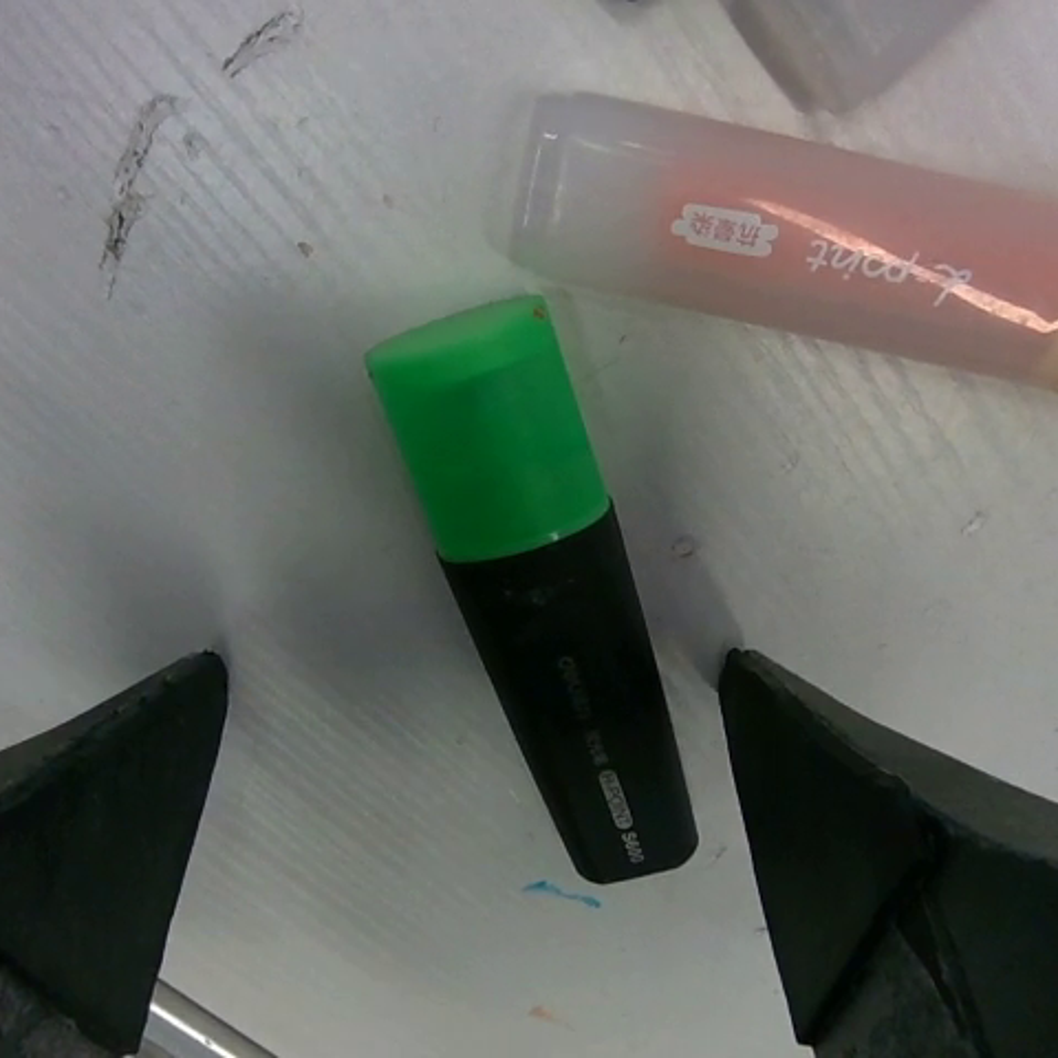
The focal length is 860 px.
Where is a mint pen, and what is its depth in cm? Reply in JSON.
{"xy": [474, 386], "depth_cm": 11.5}
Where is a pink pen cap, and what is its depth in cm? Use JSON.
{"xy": [768, 230], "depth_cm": 10.8}
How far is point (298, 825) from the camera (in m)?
0.166
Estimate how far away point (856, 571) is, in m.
0.144
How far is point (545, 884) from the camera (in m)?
0.172
